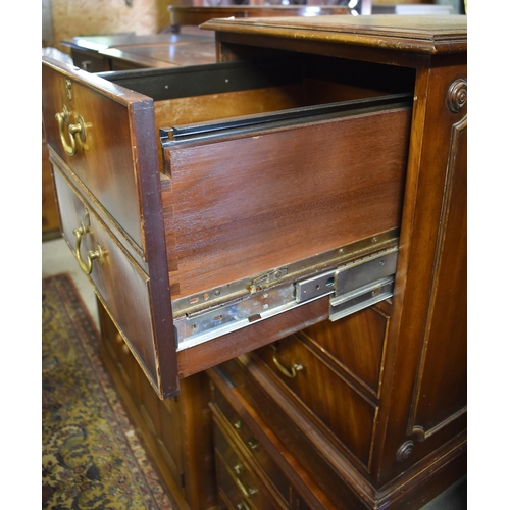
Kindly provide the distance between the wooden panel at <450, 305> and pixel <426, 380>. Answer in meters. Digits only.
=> 0.14
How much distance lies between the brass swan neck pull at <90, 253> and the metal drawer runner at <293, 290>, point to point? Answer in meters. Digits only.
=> 0.32
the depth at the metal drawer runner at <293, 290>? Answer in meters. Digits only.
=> 1.15
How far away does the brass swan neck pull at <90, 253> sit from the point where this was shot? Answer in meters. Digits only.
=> 1.23
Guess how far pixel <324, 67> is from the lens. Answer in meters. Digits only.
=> 1.53
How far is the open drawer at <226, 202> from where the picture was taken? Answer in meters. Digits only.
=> 1.03
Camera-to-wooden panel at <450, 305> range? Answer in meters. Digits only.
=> 1.33
